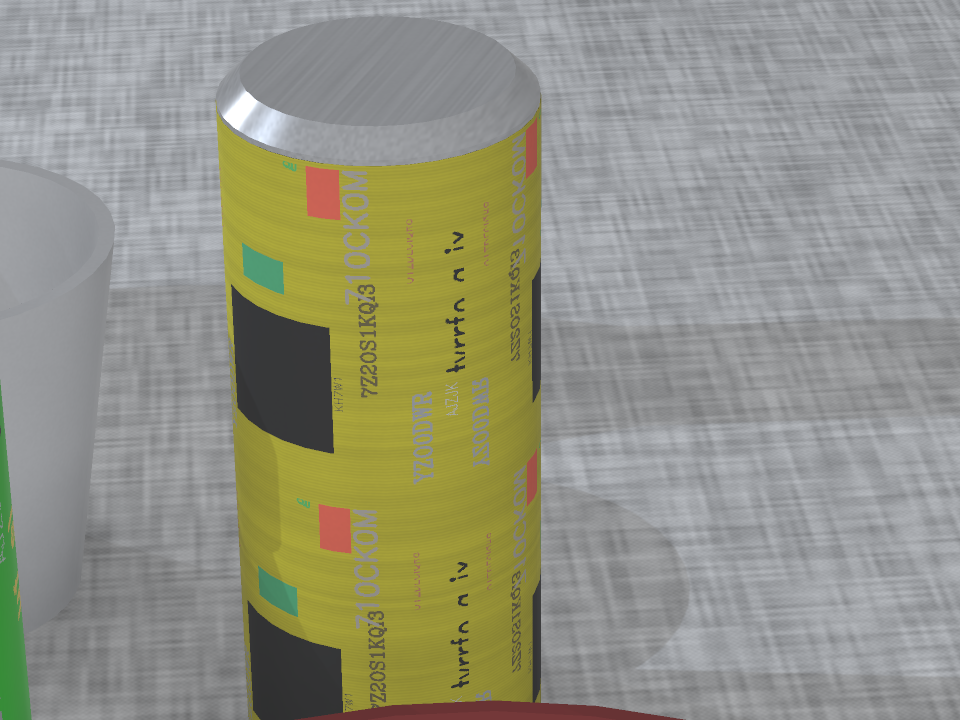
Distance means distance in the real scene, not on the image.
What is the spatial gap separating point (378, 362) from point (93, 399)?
108mm

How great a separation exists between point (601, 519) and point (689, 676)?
0.193 ft

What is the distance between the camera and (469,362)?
20.32 inches

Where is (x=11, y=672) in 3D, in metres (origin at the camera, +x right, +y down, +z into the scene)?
(-0.072, 0.048, 0.487)

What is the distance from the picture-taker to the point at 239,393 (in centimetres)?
53.2

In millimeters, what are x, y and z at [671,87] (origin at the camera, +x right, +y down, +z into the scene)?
(51, -72, 840)

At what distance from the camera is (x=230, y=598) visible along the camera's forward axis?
0.623 meters

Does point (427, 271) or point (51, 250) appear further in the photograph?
point (51, 250)

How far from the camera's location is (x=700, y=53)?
86.0cm

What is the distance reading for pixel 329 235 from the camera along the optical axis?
501 mm

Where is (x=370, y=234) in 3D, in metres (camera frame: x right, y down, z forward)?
(-0.017, -0.020, 0.500)

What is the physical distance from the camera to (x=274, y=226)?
0.506 meters

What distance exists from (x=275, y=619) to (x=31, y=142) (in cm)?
29.7

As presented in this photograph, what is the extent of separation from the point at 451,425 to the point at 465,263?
0.096ft

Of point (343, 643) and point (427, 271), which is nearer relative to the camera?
point (427, 271)

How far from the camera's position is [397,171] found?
1.625 ft

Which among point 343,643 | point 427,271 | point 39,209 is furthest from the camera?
point 39,209

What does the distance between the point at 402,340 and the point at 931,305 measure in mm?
249

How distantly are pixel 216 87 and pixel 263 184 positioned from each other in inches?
13.53

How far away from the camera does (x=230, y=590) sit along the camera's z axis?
2.053 ft

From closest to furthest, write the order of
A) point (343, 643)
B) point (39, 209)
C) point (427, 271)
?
point (427, 271) < point (343, 643) < point (39, 209)

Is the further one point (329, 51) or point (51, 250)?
point (51, 250)

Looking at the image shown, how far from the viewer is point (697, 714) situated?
1.926 ft
